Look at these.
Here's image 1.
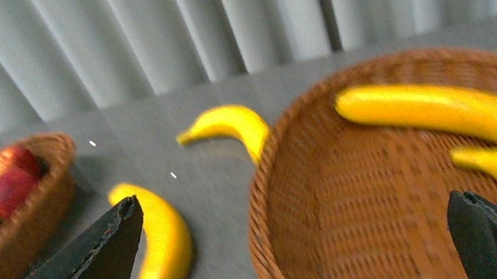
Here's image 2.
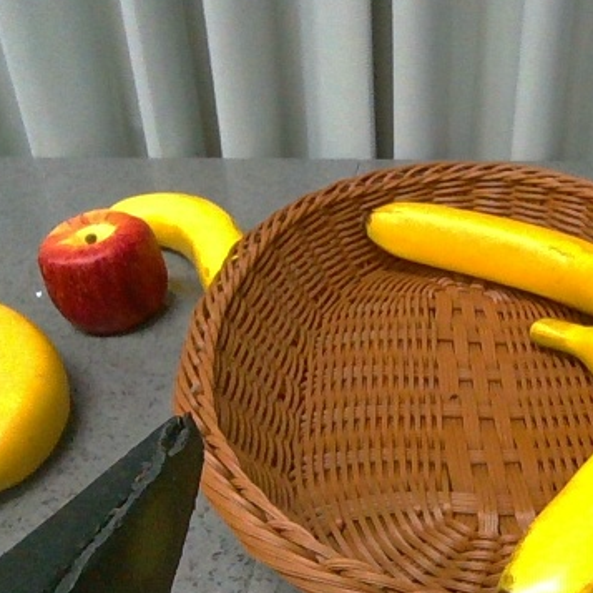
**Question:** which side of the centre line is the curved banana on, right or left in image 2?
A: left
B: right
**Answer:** B

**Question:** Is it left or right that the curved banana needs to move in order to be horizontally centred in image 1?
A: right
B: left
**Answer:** A

